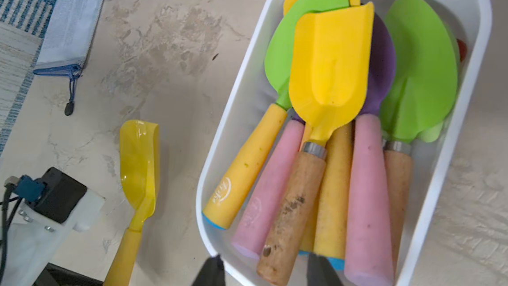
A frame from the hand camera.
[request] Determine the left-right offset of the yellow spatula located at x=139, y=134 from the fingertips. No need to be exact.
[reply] 13 cm to the left
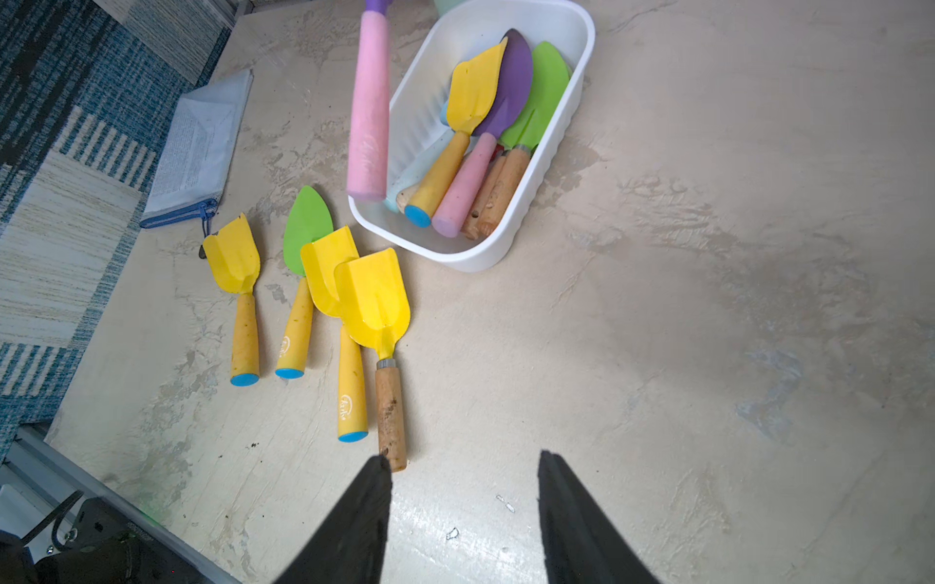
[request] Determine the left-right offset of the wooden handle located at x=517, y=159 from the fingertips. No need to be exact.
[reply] 5 cm to the right
